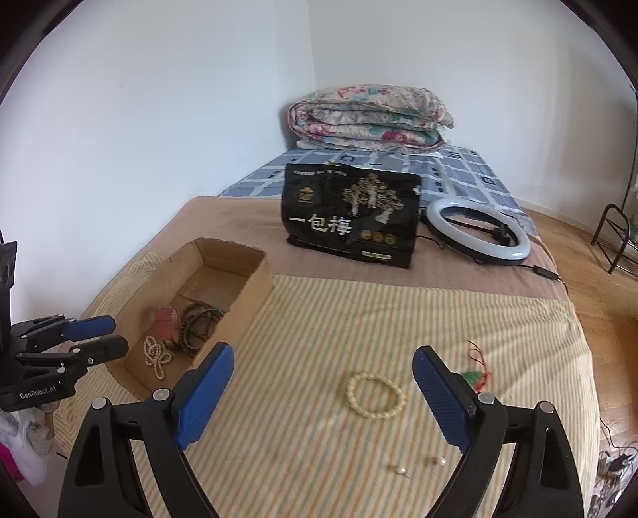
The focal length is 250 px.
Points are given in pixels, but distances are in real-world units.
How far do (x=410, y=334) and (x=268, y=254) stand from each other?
282 millimetres

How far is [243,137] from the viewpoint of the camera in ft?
2.623

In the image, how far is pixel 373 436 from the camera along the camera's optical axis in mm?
207

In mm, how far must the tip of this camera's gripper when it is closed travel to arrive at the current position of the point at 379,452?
162

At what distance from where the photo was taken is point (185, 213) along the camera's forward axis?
1.967 feet

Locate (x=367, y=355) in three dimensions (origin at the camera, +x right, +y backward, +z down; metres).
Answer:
(0.055, -0.278, 0.093)

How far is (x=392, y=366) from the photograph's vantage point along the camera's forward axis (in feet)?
0.863

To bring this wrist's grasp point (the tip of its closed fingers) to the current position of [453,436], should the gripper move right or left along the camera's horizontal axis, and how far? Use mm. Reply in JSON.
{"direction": "right", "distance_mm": 45}

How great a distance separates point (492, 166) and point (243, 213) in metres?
1.526

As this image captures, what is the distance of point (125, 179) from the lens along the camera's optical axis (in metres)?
0.420

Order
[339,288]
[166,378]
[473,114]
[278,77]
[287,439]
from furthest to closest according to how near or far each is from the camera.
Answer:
[473,114]
[278,77]
[339,288]
[166,378]
[287,439]

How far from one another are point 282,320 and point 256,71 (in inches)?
39.45

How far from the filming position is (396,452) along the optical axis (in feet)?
0.624

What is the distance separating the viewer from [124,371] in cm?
24.8

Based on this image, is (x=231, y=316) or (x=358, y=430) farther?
(x=231, y=316)

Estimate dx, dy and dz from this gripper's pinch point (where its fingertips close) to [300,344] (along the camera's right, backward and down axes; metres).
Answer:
(-0.026, -0.168, 0.047)

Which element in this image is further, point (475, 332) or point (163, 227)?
point (163, 227)

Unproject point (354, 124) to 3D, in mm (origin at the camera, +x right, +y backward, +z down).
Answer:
(151, -938, -680)

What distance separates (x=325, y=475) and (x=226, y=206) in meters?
0.632

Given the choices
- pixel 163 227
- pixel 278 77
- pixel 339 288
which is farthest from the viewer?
pixel 278 77

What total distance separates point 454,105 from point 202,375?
1.641 meters

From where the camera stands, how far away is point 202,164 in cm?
65.5

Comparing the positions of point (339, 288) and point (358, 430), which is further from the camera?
point (339, 288)

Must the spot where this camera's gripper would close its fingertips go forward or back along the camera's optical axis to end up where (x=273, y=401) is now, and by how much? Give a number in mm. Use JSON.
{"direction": "forward", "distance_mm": 114}

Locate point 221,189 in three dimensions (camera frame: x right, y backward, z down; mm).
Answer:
(-348, -772, -307)

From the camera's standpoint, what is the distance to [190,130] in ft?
1.836

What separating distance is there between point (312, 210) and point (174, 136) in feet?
1.651
